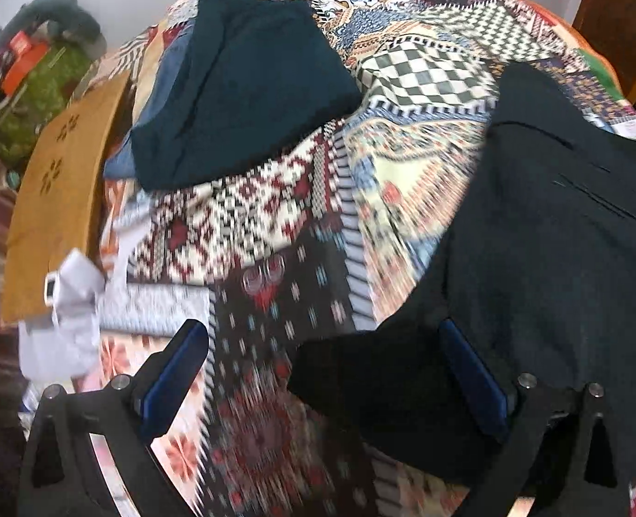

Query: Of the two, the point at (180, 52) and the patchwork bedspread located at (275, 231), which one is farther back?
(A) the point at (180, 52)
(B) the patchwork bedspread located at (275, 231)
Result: (A)
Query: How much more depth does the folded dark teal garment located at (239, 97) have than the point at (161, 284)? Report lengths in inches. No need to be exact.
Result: 2 inches
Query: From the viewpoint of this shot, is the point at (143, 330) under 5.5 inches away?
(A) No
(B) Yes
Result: (A)
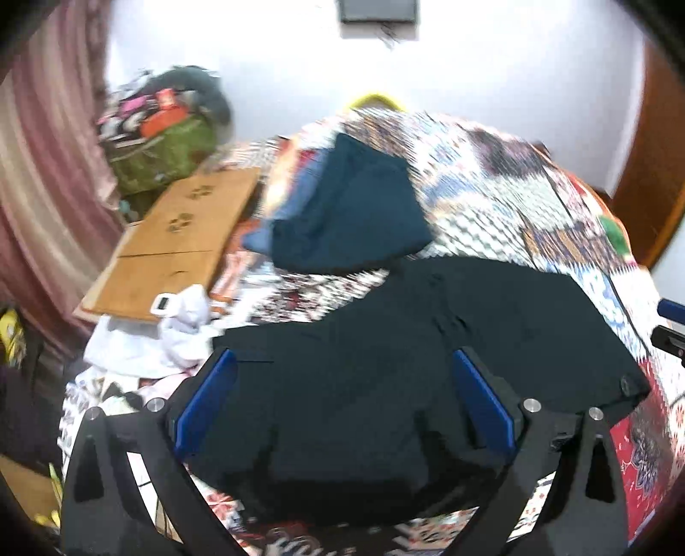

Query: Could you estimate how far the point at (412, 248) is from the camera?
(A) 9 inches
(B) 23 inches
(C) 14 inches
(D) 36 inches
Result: (C)
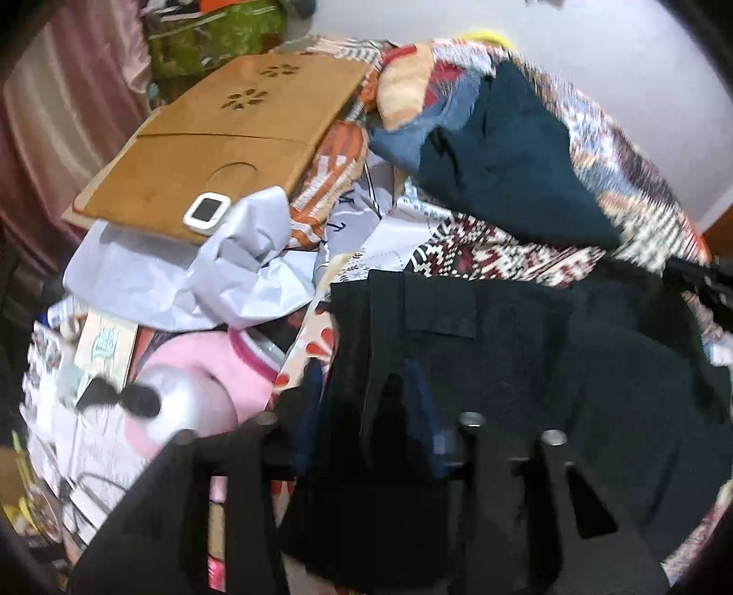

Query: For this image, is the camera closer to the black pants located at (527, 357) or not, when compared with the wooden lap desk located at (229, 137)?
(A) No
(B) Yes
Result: (B)
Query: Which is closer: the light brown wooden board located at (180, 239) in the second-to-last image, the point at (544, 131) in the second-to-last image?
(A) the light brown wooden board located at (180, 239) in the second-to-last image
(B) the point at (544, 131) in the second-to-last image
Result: (A)
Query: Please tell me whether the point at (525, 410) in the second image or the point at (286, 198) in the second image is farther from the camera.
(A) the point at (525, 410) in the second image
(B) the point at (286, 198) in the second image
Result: (B)
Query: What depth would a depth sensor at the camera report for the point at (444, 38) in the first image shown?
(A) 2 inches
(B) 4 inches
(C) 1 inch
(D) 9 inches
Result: (D)
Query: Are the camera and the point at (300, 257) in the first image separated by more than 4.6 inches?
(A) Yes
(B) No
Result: (A)
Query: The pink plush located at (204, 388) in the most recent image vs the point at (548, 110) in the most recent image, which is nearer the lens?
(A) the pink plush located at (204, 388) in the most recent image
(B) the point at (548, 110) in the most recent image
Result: (A)
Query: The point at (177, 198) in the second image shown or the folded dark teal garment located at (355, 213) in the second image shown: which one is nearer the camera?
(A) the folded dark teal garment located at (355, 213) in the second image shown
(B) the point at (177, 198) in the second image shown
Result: (A)
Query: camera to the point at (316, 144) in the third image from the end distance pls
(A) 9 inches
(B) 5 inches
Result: (A)
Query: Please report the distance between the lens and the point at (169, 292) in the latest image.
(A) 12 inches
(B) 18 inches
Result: (A)
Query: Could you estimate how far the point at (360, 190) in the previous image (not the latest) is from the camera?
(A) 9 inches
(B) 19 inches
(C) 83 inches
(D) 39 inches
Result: (B)
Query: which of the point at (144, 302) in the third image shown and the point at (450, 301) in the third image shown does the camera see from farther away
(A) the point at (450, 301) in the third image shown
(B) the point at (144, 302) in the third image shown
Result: (B)
